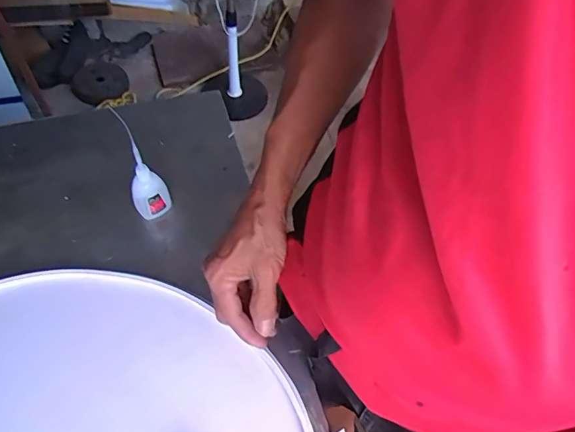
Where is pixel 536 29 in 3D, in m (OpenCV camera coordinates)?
(0.087, -0.065, 0.158)

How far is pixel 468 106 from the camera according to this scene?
18.8cm

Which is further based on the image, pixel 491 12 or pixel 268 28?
pixel 268 28

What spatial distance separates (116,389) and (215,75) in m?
1.689

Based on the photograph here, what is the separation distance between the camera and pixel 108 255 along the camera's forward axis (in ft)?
1.749

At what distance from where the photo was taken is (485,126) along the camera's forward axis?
0.607 feet

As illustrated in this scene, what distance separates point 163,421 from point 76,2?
4.996 feet

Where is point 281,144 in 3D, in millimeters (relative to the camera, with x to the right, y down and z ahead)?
(-5, -64, 400)

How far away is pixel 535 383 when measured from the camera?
9.41 inches

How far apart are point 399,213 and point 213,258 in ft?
0.600

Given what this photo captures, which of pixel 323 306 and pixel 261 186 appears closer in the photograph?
pixel 323 306

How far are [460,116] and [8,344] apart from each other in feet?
1.604

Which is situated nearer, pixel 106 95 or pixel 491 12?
pixel 491 12

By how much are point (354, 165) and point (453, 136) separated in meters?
0.113

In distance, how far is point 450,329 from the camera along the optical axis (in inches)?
9.45

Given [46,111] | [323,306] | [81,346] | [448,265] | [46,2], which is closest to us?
[448,265]

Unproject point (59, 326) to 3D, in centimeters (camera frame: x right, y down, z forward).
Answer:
(-25.1, 12.2, 46.8)

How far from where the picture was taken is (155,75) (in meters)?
1.981

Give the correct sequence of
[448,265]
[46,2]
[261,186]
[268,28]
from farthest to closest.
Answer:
[268,28]
[46,2]
[261,186]
[448,265]

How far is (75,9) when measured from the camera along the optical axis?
153.9 centimetres

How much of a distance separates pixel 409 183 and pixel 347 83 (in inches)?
7.83

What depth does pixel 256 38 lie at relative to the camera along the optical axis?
1974mm

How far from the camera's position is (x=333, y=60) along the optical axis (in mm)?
411
